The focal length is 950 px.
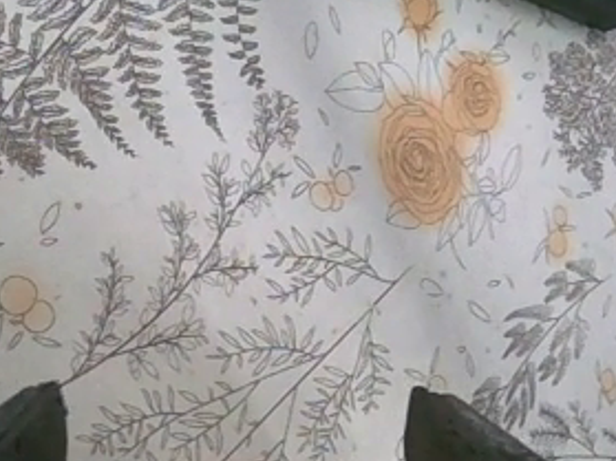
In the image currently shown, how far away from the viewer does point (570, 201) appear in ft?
1.253

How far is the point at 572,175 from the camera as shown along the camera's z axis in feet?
1.266

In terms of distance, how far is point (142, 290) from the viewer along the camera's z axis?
250mm

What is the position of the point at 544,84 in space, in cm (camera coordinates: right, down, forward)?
(9.2, -5.6, 38.2)

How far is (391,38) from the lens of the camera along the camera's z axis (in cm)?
32.8

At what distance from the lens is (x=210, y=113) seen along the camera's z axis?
27.4 cm

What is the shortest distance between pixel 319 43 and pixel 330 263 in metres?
0.070

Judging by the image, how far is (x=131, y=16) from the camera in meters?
0.261

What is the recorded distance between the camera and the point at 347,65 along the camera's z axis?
31.2 cm

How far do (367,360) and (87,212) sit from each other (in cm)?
10.5

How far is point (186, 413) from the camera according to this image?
0.832ft

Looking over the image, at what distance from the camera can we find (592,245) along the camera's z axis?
388 millimetres

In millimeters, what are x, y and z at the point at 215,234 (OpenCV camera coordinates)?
(-27, 2, 268)

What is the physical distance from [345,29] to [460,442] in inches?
8.54

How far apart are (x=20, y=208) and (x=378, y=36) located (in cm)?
14.5

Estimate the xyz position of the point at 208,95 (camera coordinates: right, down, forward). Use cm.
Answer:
(-2.9, -3.8, 27.4)

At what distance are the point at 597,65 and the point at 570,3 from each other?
0.144 ft

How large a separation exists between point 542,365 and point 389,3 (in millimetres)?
143
